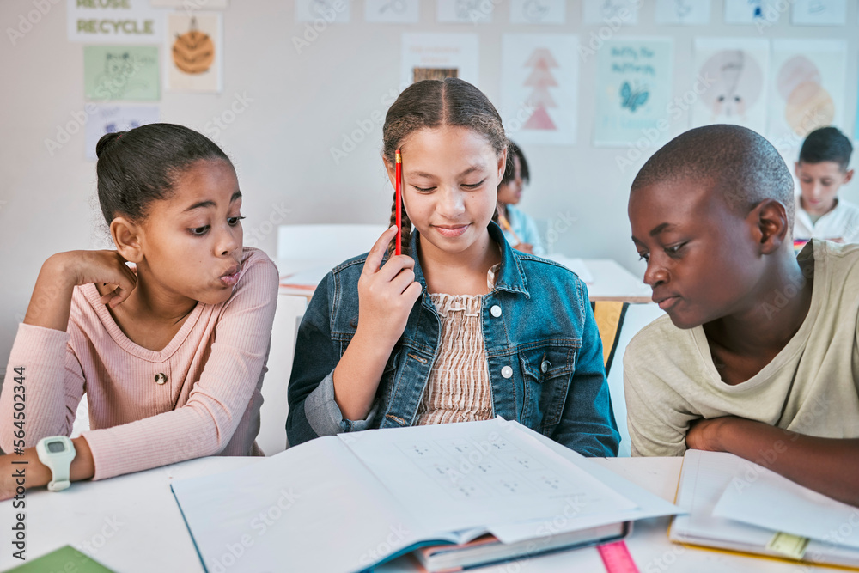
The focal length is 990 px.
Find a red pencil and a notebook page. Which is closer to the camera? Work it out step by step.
Red pencil: at (399, 203), depth ≈ 105.9 cm
Notebook page: at (477, 475), depth ≈ 78.4 cm
Compare the depths: 78.4 < 105.9
Closer: notebook page
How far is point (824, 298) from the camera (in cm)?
90.2
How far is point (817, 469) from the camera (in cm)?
79.2
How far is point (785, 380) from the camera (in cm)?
90.5
